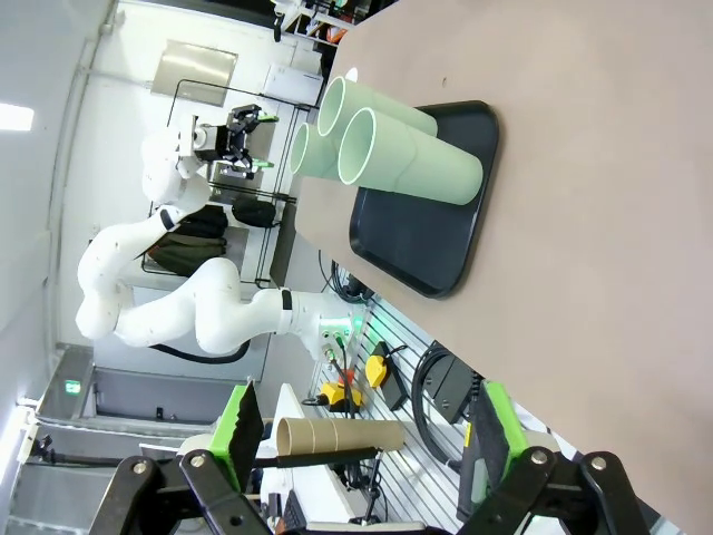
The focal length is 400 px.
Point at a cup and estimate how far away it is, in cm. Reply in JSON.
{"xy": [387, 155], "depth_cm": 39.6}
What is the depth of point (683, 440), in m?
0.22
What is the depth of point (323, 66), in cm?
394.0
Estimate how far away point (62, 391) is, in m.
3.64
